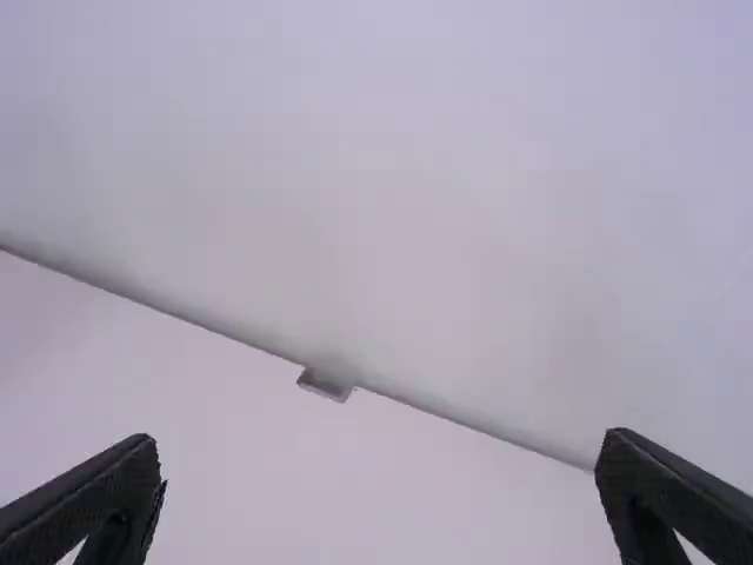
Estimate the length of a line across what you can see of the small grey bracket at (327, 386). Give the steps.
Real size ≈ 6.4 cm
Endpoints: (300, 376), (348, 395)
Apparent size = √((348 − 300)² + (395 − 376)²) = 52 px
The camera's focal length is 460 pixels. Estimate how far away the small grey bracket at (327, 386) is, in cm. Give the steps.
Depth = focal length × real size / apparent size = 460 × 6.4 / 52 = 56.6 cm
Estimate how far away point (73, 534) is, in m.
0.07
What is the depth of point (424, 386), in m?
0.55
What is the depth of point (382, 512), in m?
0.44
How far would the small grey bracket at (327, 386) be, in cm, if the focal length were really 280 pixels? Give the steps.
Depth = focal length × real size / apparent size = 280 × 6.4 / 52 = 34.5 cm
